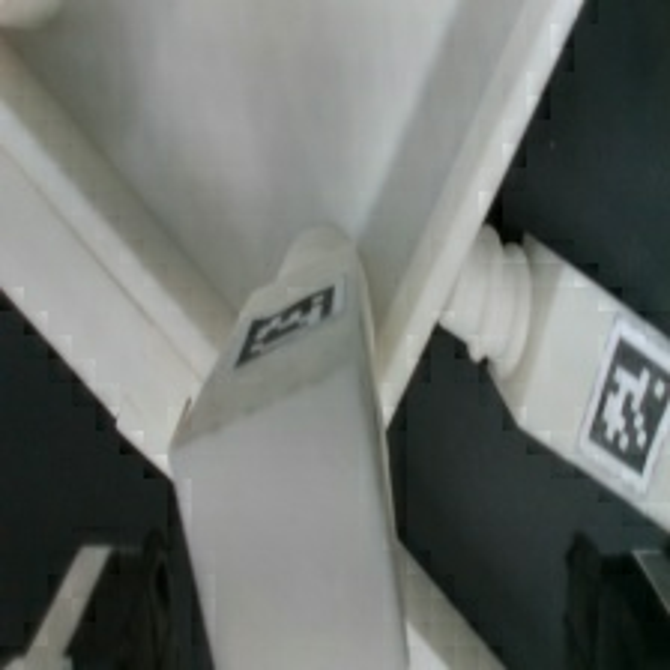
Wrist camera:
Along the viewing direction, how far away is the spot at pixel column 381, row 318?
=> 16.6 centimeters
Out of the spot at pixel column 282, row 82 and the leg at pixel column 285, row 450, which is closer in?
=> the leg at pixel column 285, row 450
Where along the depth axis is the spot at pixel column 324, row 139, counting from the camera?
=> 15.8 centimeters
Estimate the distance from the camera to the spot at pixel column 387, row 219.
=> 16.2 centimeters
